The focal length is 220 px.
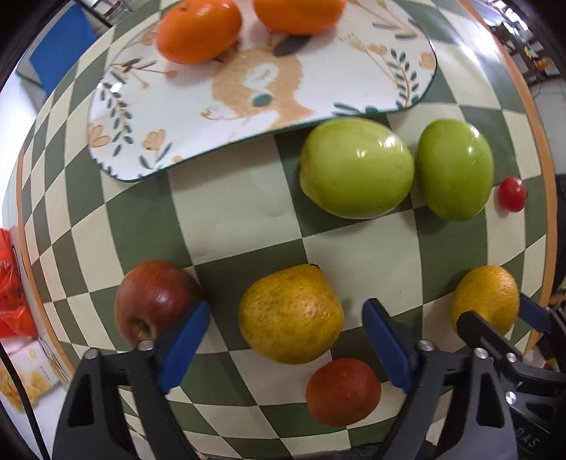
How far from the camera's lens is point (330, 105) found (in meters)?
0.105

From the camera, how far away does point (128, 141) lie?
0.399 ft

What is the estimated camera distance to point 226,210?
5.38 inches

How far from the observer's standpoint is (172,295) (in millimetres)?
108

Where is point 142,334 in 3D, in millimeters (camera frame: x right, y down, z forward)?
(-83, 55, 97)

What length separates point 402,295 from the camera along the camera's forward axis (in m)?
0.138

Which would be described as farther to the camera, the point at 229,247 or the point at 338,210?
the point at 229,247

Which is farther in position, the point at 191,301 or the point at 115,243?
the point at 115,243

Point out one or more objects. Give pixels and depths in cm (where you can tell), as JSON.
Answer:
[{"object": "red apple", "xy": [155, 297], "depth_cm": 10.0}, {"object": "cherry tomato", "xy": [512, 194]}, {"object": "dark tangerine", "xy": [343, 391], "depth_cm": 10.9}, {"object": "red plastic bag", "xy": [11, 283]}, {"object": "speckled yellow citrus", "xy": [290, 312], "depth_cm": 9.2}, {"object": "patterned plate", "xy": [318, 78], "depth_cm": 11.1}]

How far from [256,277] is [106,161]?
0.465 ft

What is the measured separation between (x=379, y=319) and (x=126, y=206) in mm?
192

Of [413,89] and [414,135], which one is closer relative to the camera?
[413,89]

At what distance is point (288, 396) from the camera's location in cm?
16.0

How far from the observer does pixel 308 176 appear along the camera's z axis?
96mm

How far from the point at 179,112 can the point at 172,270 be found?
0.356 feet

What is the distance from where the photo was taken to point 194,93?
0.118 metres

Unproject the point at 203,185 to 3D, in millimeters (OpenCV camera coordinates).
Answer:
(-55, -36, 135)

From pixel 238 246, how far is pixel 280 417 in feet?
0.590
